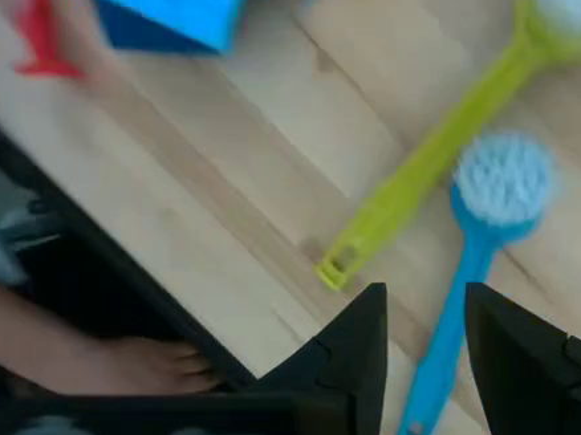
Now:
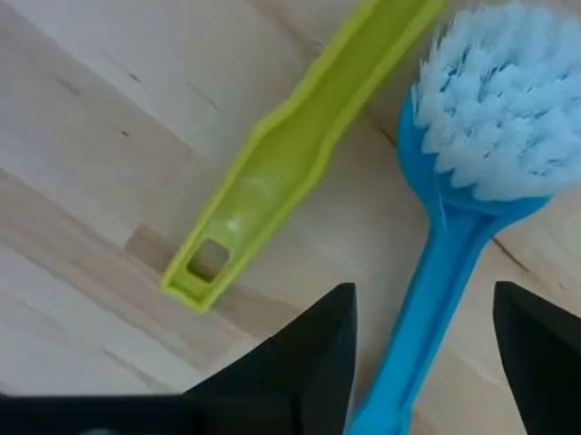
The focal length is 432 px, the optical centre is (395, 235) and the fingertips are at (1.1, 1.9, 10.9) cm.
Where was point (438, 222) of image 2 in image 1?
[468, 239]
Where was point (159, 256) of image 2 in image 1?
[318, 255]
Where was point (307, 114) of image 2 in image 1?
[404, 180]
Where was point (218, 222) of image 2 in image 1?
[352, 236]
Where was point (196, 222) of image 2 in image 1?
[340, 236]
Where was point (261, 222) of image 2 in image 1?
[375, 237]
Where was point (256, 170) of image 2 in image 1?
[376, 208]
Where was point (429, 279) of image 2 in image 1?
[463, 276]
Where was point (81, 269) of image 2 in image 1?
[273, 259]
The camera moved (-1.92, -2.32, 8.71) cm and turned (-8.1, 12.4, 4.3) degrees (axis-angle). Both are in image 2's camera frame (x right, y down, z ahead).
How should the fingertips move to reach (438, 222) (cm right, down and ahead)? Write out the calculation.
In image 1: (468, 239)
Lens distortion: small
Without the rotation = (468, 239) rotated by (8.1, -12.4, -4.3) degrees = (372, 176)
Parallax in x = 372 − 438 = -66 px
Pixels from centre = 372 − 395 = -23 px
Depth = (focal length × move right − pixels from centre × move ahead) ÷ parallax = (432 × (-1.92) − (-23) × 8.71) ÷ (-66) = (-829.44 − (-200.33)) ÷ (-66) = -629.11 ÷ (-66) = 9.5 cm
Right of the camera = (x − centre x) × depth ÷ focal length = (438 − 395) × 9.5 ÷ 432 = 0.9 cm
Down from the camera = (y − centre y) × depth ÷ focal length = (222 − 235) × 9.5 ÷ 432 = -0.3 cm
Offset = (right, down, depth) − fingertips = (0.9, -0.3, 9.5) − (1.1, 1.9, 10.9) = (-0.2, -2.2, -1.4) cm
If I closed now, would that point be between the fingertips? no
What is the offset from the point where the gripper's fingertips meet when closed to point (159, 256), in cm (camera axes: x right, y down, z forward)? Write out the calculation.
In image 1: (318, 255)
Lens distortion: small
Without the rotation = (318, 255) rotated by (8.1, -12.4, -4.3) degrees = (215, 203)
Parallax in x = 215 − 159 = 56 px
Pixels from centre = 215 − 395 = -180 px
Depth = (focal length × move right − pixels from centre × move ahead) ÷ parallax = (432 × (-1.92) − (-180) × 8.71) ÷ 56 = (-829.44 − (-1567.8)) ÷ 56 = 738.36 ÷ 56 = 13.2 cm
Right of the camera = (x − centre x) × depth ÷ focal length = (159 − 395) × 13.2 ÷ 432 = -7.2 cm
Down from the camera = (y − centre y) × depth ÷ focal length = (256 − 235) × 13.2 ÷ 432 = 0.6 cm
Offset = (right, down, depth) − fingertips = (-7.2, 0.6, 13.2) − (1.1, 1.9, 10.9) = (-8.3, -1.3, 2.3) cm
If I closed now, would that point be between the fingertips? no
